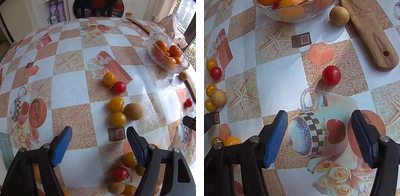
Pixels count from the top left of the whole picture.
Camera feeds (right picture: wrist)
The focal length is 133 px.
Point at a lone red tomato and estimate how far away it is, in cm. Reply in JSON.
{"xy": [331, 75], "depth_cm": 12.8}
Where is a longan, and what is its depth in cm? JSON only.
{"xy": [339, 16], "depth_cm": 14.3}
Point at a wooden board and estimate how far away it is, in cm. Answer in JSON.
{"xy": [371, 33], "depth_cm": 14.1}
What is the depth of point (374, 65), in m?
0.140
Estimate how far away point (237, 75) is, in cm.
16.3
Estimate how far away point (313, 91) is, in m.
0.143
